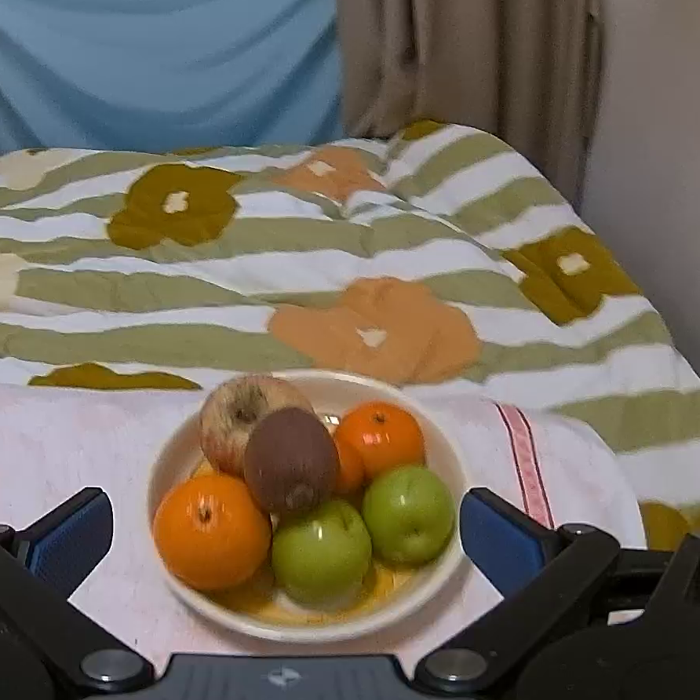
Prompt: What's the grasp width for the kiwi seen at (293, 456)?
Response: around 48mm

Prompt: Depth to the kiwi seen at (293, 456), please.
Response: around 283mm

